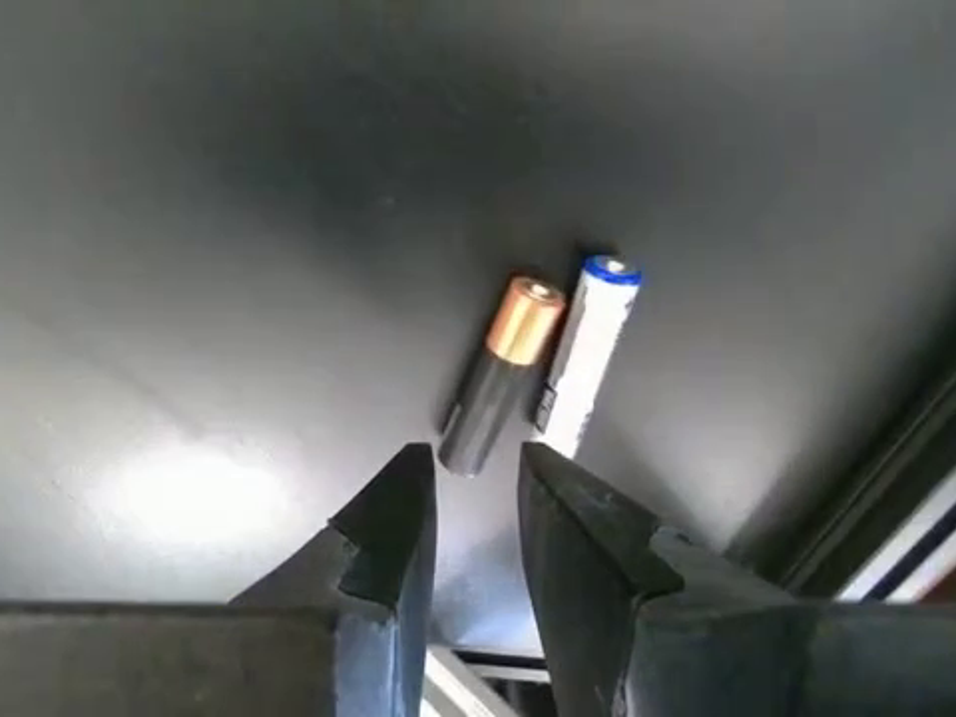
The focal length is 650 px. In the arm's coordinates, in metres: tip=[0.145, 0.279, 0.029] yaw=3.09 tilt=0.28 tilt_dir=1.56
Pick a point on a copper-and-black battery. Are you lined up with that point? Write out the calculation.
Copper-and-black battery: at (532, 305)
Going straight down, the gripper lands at: (460, 397)
Gap right in the picture ≈ 0.011 m
Gap up in the picture ≈ 0.022 m
Picture right, in the arm's axes = (cos(yaw), sin(yaw)) = (cos(3.09), sin(3.09)) = (-0.999, 0.052)
Picture up, in the arm's axes = (-sin(yaw), cos(yaw)) = (-0.052, -0.999)
Move = gap right · picture right + gap up · picture up = 0.011 · (-0.999, 0.052) + 0.022 · (-0.052, -0.999) = (-0.012, -0.021) m
Goal = tip + move = (0.145, 0.279) + (-0.012, -0.021) = (0.133, 0.258) m
Length of the move = √((-0.012)² + (-0.021)²) = 0.024 m
Lined up (within 0.02 m)? 0.024 ≥ 0.02, so no
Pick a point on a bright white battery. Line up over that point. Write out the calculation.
Bright white battery: at (608, 287)
Going straight down, the gripper lands at: (460, 397)
Gap right in the picture ≈ 0.023 m
Gap up in the picture ≈ 0.025 m
Picture right, in the arm's axes = (cos(yaw), sin(yaw)) = (cos(3.09), sin(3.09)) = (-0.999, 0.052)
Picture up, in the arm's axes = (-sin(yaw), cos(yaw)) = (-0.052, -0.999)
Move = gap right · picture right + gap up · picture up = 0.023 · (-0.999, 0.052) + 0.025 · (-0.052, -0.999) = (-0.024, -0.024) m
Goal = tip + move = (0.145, 0.279) + (-0.024, -0.024) = (0.121, 0.255) m
Length of the move = √((-0.024)² + (-0.024)²) = 0.034 m
Lined up before the move (within 0.02 m)? 0.034 ≥ 0.02, so no
